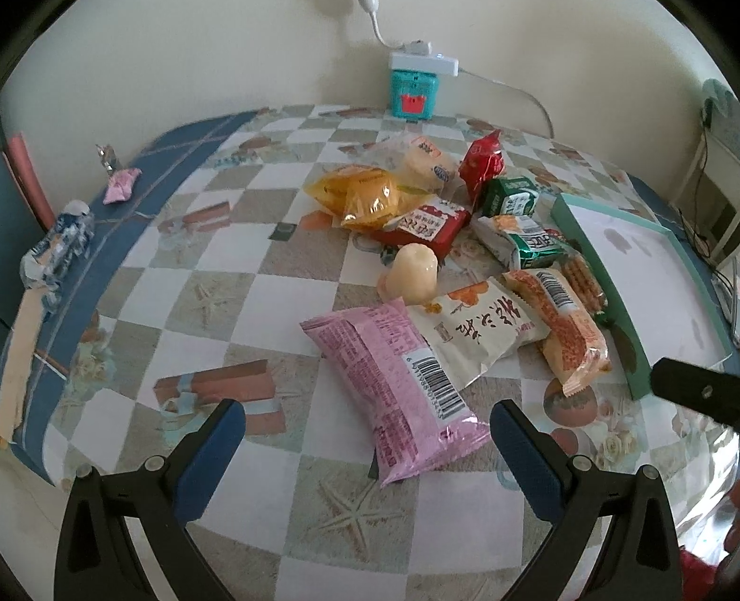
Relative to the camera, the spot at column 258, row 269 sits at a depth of 221 millimeters.
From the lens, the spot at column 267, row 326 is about 190 millimeters away.
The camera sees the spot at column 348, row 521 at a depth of 119 millimeters.
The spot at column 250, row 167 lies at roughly 325 millimeters from the camera.
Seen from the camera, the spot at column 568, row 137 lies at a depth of 447 millimeters.
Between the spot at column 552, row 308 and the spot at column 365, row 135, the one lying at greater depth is the spot at column 365, row 135.
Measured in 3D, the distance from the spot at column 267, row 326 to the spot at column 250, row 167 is 249 millimeters.
